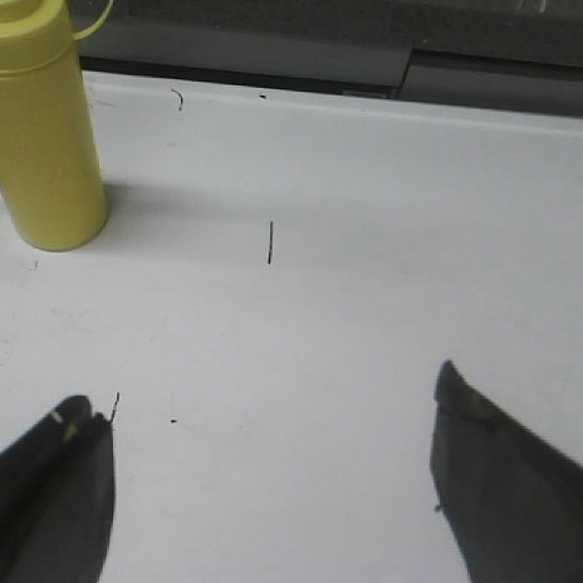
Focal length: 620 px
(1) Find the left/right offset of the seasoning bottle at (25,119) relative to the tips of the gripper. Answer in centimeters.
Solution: 12 centimeters left
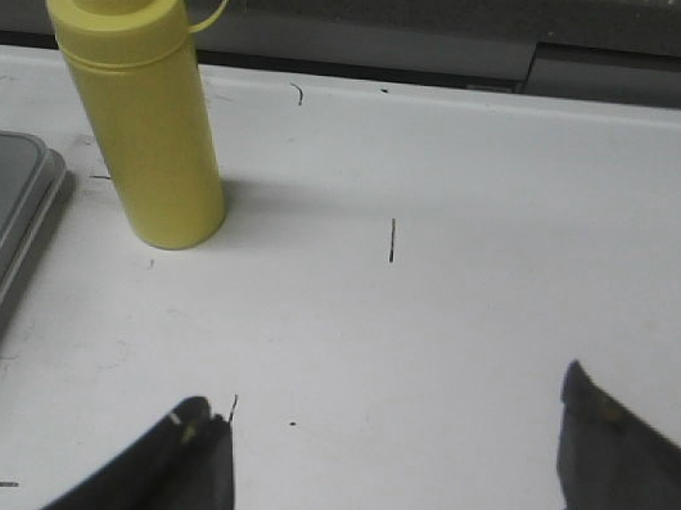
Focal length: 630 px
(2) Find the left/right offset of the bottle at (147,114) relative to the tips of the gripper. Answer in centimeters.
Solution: 12 centimeters left
